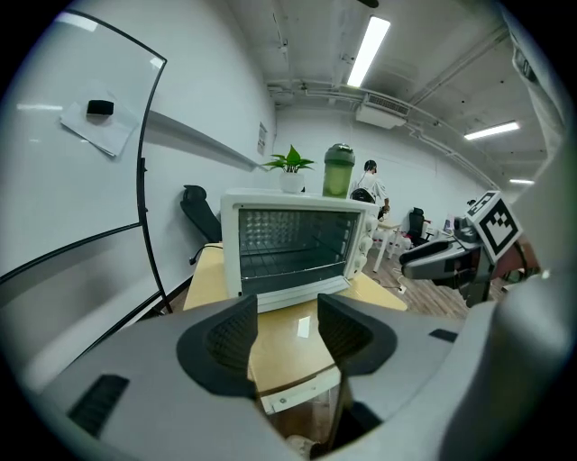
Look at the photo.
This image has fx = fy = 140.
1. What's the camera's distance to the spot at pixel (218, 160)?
146.7 centimetres
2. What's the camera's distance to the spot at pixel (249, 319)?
9.4 centimetres
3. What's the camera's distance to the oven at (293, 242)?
58.2 centimetres
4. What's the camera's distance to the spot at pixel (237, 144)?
156.2 centimetres
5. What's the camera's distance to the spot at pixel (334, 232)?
44.7 centimetres
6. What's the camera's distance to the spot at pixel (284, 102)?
254.4 centimetres
